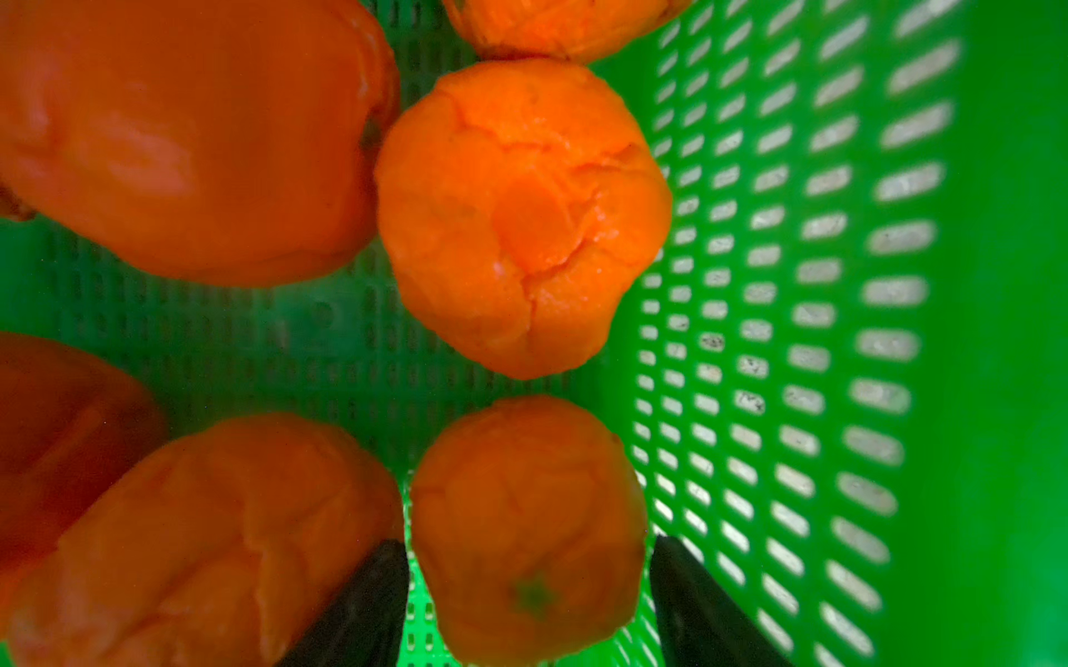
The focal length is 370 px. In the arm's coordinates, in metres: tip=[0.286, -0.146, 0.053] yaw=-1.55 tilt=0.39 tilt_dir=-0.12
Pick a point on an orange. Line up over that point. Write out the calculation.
Orange: pixel (529, 532)
Where the gripper would land: (529, 547)
Error right in the image ≈ 0.000 m
Error up in the image ≈ 0.009 m
Image right, in the arm's axes = (cos(yaw), sin(yaw)) = (cos(-1.55), sin(-1.55)) = (0.021, -1.000)
Image up, in the arm's axes = (-sin(yaw), cos(yaw)) = (1.000, 0.021)
Move = error right × image right + error up × image up = 0.000 × (0.021, -1.000) + 0.009 × (1.000, 0.021) = (0.009, 0.000) m
Goal = tip + move = (0.286, -0.146) + (0.009, 0.000) = (0.295, -0.146) m
Length of the move = √(0.009² + 0.000²) = 0.009 m
Lined up to begin with (within 0.02 m)? 0.009 < 0.02, so yes
